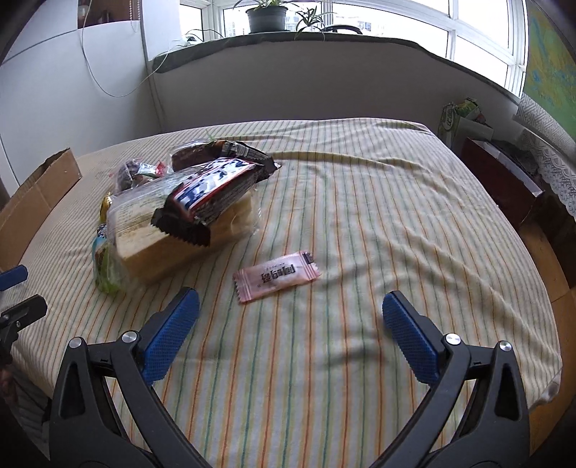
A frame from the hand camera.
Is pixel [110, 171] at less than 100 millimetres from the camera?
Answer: no
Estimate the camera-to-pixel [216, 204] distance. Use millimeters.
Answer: 106 millimetres
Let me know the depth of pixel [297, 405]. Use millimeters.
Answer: 80 millimetres
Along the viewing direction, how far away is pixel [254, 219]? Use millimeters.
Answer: 160 millimetres
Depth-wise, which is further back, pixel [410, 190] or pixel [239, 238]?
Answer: pixel [410, 190]
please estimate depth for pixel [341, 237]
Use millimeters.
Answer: 152 millimetres
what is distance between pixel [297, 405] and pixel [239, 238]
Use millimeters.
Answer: 114 millimetres
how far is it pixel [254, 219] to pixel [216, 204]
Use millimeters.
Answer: 56 millimetres
